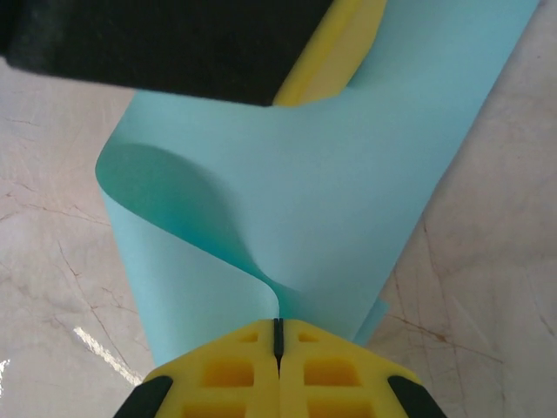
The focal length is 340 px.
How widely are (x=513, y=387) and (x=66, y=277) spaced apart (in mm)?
152

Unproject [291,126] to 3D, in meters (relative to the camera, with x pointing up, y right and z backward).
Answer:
(0.024, 0.005, -0.098)

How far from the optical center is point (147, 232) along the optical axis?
11.1 centimetres

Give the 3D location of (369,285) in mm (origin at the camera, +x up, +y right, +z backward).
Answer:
(-20, 26, -93)

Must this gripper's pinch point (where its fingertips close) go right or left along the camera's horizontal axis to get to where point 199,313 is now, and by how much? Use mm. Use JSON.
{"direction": "left", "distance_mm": 25}

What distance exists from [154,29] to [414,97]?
0.224ft

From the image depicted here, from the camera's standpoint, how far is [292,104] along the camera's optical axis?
0.06m

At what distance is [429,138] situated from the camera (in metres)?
0.09

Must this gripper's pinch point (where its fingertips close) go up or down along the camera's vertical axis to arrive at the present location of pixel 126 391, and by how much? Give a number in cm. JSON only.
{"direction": "down", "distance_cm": 3.3}

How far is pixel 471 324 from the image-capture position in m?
0.09

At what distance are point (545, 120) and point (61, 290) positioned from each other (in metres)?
0.17

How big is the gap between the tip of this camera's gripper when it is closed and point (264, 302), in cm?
1.2

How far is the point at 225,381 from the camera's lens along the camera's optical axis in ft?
0.23

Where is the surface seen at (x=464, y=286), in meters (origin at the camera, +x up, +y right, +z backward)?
(-0.019, 0.048, -0.086)

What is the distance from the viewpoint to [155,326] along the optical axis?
115mm

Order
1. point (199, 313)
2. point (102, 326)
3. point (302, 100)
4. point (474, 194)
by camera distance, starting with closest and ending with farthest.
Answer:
1. point (302, 100)
2. point (474, 194)
3. point (199, 313)
4. point (102, 326)

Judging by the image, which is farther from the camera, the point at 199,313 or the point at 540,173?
the point at 199,313

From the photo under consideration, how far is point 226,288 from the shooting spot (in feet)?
0.34

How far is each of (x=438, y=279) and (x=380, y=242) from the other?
17 millimetres

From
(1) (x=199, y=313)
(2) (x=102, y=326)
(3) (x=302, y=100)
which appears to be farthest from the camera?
(2) (x=102, y=326)

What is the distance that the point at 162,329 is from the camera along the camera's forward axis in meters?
0.11

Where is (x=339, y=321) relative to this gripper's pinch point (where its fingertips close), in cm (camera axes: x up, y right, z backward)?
(0.4, 1.7, -0.3)

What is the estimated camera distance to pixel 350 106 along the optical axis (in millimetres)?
93

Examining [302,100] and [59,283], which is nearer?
[302,100]

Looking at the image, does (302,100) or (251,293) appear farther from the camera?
(251,293)

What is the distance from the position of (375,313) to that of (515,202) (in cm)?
4.4

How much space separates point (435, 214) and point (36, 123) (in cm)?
15.2
